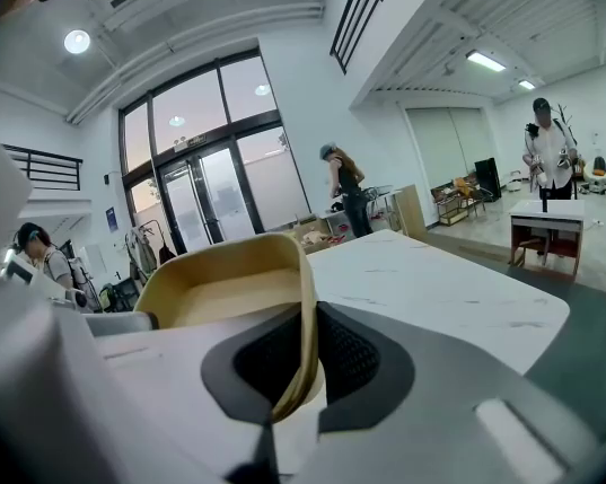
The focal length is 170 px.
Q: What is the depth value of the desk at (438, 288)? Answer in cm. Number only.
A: 28.0
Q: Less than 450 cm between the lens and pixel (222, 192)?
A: Yes.
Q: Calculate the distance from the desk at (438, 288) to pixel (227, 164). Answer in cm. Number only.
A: 339.8
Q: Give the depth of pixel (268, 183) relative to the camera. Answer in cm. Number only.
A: 295.1
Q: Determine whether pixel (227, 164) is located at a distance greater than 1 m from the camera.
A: Yes.
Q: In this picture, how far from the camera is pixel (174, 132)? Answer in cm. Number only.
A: 258.4
